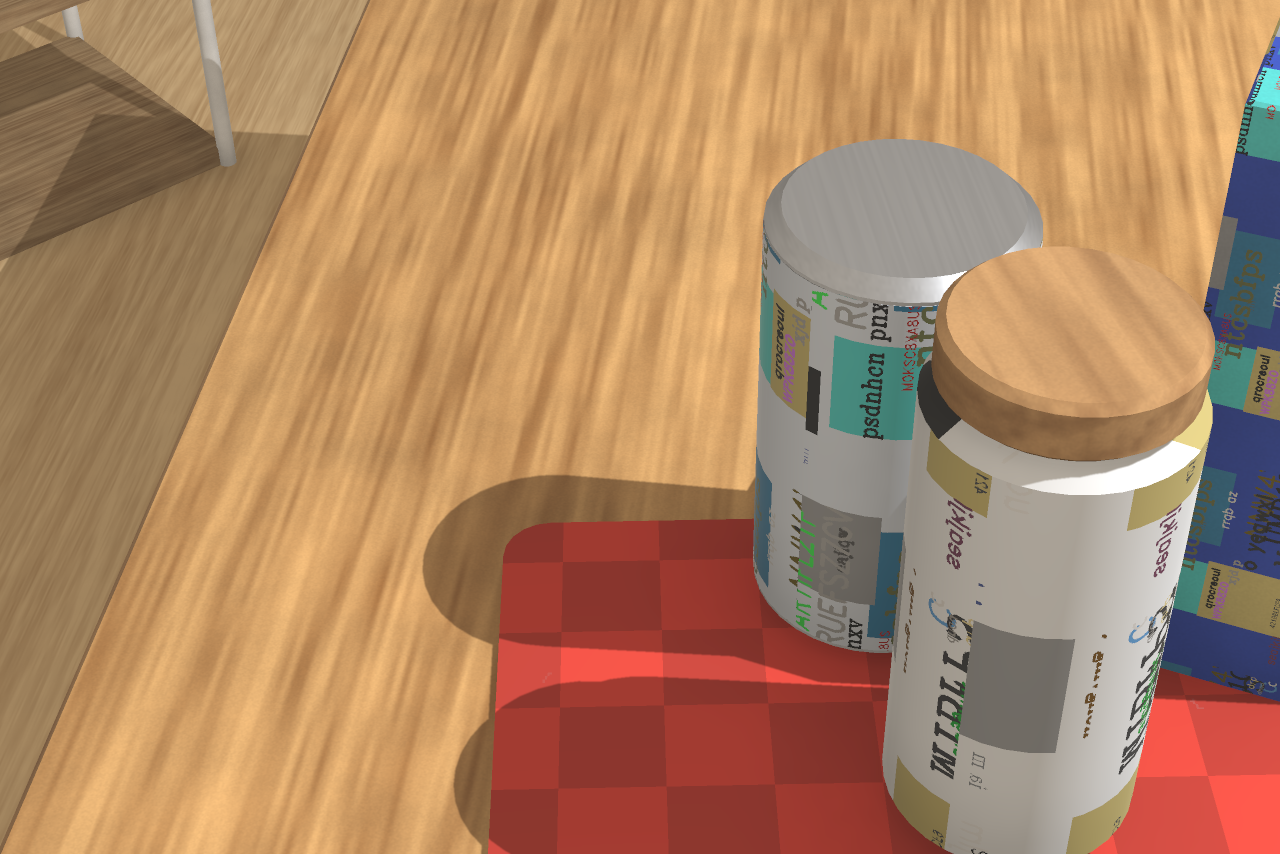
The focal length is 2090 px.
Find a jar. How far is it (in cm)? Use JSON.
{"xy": [1042, 547], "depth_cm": 42.3}
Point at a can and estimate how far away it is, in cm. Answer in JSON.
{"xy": [858, 364], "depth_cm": 48.5}
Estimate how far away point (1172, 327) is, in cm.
42.1
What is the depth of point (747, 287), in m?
0.678
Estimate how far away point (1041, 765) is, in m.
0.465
